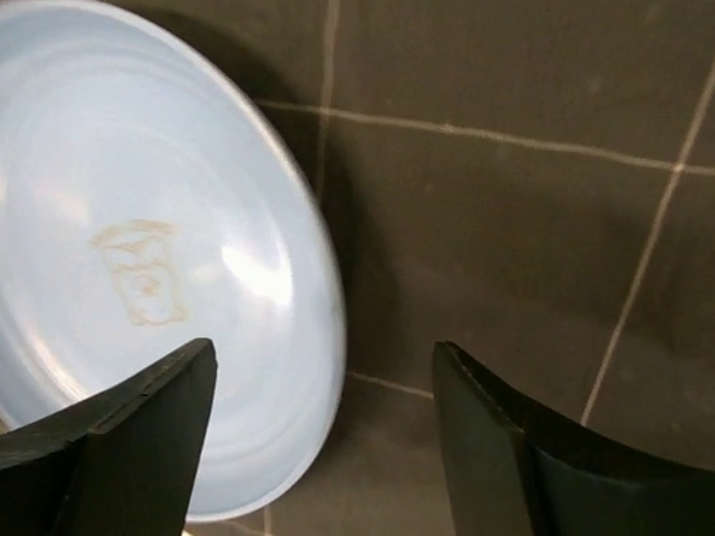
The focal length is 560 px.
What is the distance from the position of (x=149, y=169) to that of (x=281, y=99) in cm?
6.2

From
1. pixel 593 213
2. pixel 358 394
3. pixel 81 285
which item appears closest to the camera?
pixel 593 213

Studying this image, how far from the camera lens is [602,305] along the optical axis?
0.527 feet

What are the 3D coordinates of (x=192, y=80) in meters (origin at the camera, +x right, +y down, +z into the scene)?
(-0.052, -0.059, 0.174)

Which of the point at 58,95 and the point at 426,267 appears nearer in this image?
the point at 426,267

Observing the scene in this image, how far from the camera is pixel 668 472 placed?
6.4 cm

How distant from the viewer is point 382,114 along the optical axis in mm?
166

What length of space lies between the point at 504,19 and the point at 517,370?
10.3 centimetres

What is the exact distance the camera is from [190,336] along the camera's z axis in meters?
0.223

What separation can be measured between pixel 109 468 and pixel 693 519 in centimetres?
7.6

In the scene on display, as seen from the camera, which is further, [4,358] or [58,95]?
[4,358]

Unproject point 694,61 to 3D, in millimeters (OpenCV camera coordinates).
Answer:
(80, -49, 134)

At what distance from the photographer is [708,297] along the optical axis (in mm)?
149

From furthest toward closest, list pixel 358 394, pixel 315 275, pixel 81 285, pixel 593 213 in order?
pixel 81 285 → pixel 358 394 → pixel 315 275 → pixel 593 213

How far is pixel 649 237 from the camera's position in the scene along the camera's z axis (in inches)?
5.92

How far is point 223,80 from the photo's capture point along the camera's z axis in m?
0.157

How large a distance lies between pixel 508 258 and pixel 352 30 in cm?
8.0

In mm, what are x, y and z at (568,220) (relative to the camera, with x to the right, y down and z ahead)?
(59, -13, 157)

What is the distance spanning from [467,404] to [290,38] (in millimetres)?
121

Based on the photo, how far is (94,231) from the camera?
22.4cm

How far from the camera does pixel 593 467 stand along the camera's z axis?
6.8 centimetres

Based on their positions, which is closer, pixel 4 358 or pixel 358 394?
pixel 358 394

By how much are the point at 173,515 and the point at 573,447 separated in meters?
0.082
